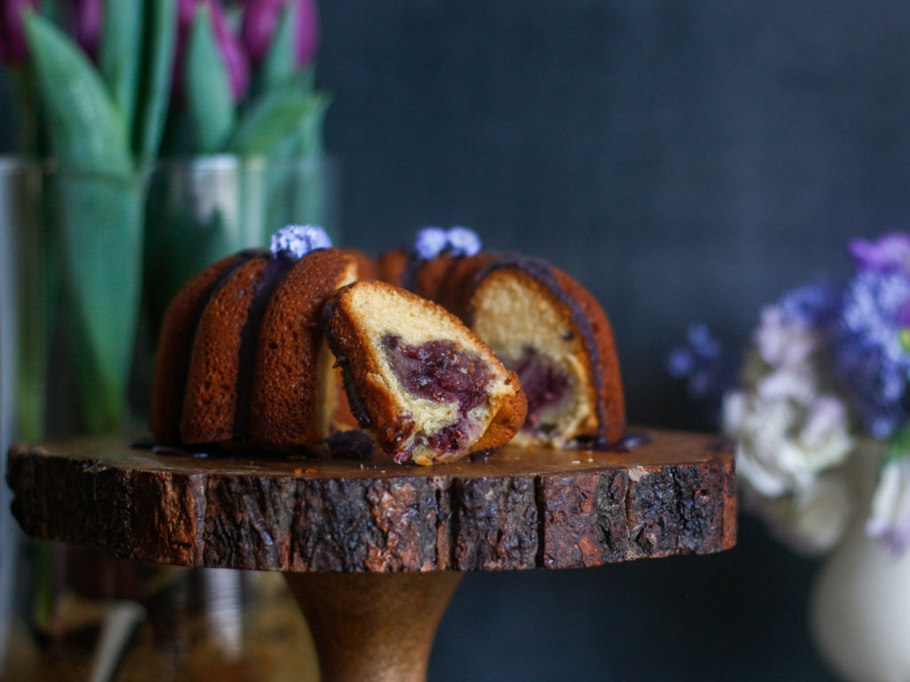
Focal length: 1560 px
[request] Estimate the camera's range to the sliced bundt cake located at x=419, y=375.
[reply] 65.7 centimeters
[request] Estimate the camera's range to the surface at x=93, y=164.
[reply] 83.5 centimeters
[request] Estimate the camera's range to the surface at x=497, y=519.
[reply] 62.6 centimeters
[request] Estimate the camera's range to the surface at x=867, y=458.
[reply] 86.0 centimeters
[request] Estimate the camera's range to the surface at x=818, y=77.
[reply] 95.8 centimeters
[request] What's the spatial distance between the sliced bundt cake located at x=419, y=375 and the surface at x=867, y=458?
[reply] 32.1 centimeters
